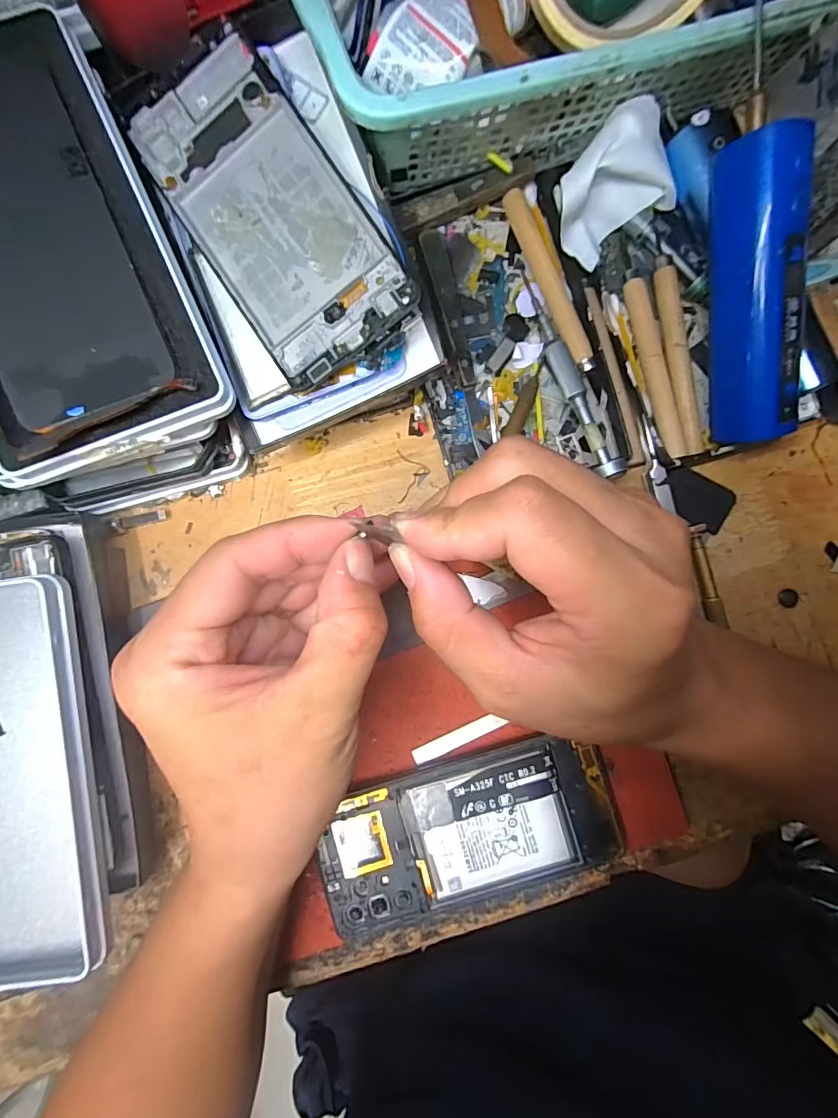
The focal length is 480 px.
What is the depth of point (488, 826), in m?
0.248
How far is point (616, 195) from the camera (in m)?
0.230
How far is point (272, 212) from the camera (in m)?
0.208
